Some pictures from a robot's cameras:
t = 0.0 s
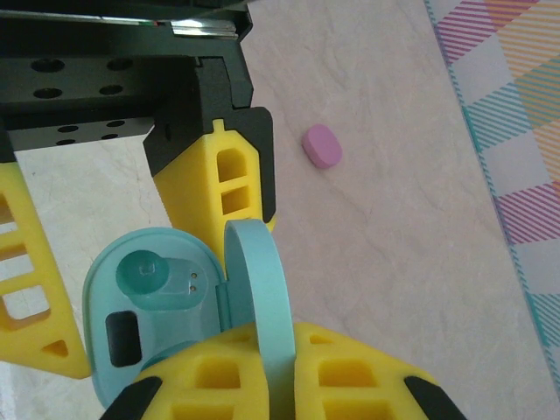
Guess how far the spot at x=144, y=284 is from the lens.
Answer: I'd say 4.1 inches.
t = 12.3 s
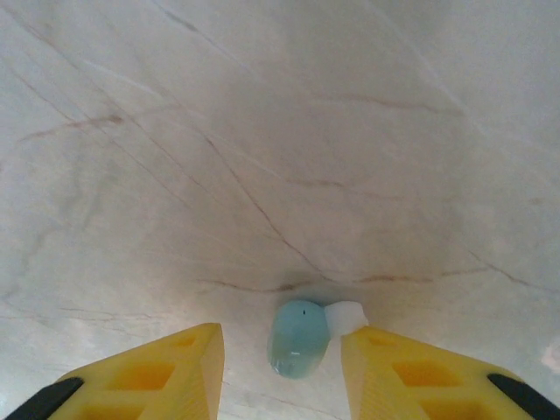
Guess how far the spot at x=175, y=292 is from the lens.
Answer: Roughly 3.7 inches.
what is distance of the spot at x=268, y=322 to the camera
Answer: That's 3.8 inches.
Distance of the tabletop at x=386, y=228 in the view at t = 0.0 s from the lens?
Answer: 19.3 inches or so.
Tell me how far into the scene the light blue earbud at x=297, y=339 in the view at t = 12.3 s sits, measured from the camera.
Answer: It's about 3.3 inches away.
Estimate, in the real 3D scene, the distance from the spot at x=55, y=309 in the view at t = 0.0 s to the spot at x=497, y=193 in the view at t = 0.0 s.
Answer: It comes to 27.1 inches.
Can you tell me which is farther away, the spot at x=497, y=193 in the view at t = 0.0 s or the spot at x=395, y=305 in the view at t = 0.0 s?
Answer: The spot at x=497, y=193 in the view at t = 0.0 s is farther.
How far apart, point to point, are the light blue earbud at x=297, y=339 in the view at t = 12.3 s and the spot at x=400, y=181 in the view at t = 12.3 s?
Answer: Best guess: 1.8 inches.
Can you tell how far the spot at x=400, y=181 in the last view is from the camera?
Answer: Roughly 2.5 inches.
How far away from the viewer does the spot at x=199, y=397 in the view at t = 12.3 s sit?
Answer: The depth is 2.7 inches.
